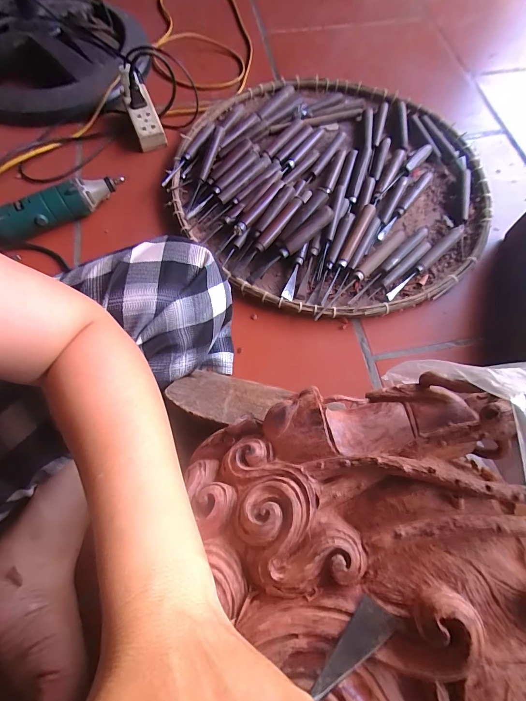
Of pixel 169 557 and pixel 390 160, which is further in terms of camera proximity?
pixel 390 160

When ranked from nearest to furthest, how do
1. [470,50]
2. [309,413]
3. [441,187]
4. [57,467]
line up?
1. [309,413]
2. [57,467]
3. [441,187]
4. [470,50]

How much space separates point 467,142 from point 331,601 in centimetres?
70.5

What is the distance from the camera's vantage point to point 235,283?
478 millimetres

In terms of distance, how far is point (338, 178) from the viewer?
1.789 ft

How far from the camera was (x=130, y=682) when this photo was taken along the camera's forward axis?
0.115m

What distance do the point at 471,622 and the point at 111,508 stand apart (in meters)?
0.175

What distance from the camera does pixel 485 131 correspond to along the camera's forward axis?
1.991 feet

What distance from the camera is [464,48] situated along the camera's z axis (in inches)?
27.33

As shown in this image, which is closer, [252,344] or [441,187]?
[252,344]

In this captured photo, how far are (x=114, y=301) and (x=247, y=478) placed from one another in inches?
8.41

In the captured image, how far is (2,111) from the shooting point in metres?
0.597

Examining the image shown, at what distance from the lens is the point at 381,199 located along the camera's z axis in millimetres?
538

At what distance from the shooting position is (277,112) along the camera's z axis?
1.985 feet

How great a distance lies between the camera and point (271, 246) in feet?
1.609

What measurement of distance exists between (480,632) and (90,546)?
0.351 meters

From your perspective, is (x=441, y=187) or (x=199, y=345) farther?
(x=441, y=187)

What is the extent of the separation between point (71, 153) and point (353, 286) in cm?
55.6

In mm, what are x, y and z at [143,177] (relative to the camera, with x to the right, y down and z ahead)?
(-204, -295, 555)

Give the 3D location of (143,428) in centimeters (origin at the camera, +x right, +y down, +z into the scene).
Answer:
(-7.6, 4.9, 20.6)

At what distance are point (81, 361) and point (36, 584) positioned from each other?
265 millimetres

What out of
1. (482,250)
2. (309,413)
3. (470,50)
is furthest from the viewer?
(470,50)

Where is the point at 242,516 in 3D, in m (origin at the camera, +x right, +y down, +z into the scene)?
(-0.013, 0.102, 0.200)
